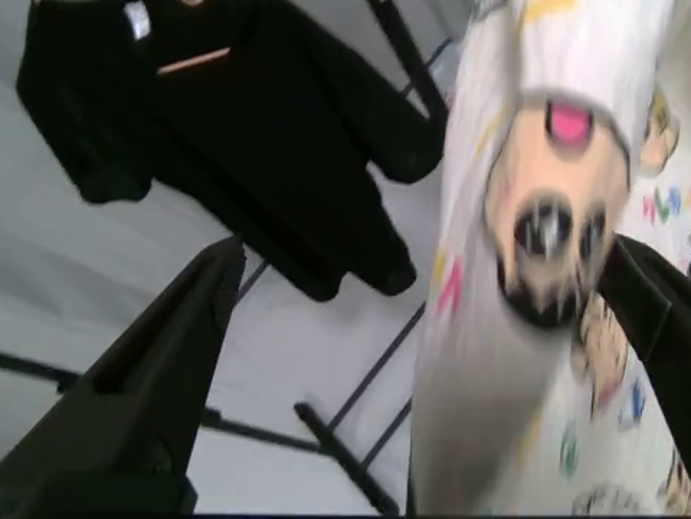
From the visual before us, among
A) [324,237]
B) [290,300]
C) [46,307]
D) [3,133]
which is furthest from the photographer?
[290,300]

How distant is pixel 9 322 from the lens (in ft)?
4.141

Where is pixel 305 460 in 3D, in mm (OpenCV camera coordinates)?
(-103, 539, 1266)

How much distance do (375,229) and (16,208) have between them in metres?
0.894

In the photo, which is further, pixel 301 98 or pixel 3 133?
pixel 3 133

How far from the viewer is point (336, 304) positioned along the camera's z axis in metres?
1.458

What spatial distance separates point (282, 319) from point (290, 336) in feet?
0.236

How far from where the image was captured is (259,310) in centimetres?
160.6

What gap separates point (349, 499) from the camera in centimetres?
115.8

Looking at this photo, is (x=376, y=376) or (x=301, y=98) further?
(x=376, y=376)

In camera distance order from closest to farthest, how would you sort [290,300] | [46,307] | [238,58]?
[238,58] < [46,307] < [290,300]

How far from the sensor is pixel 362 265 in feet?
2.868

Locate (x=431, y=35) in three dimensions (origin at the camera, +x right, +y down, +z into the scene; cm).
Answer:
(31.1, -80.7, 167.0)

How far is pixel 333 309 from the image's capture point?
57.17 inches

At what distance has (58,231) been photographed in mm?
1242

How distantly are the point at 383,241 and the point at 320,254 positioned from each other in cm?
11.9

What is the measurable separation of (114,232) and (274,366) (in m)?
0.593

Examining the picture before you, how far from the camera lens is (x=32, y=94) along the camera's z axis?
2.058 feet

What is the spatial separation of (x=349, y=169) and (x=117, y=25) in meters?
0.314

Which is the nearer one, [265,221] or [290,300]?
[265,221]

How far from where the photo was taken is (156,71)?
0.562 meters

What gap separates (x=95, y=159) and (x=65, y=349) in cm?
91.2

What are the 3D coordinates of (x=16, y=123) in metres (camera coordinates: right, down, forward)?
(-0.711, -0.296, 1.076)
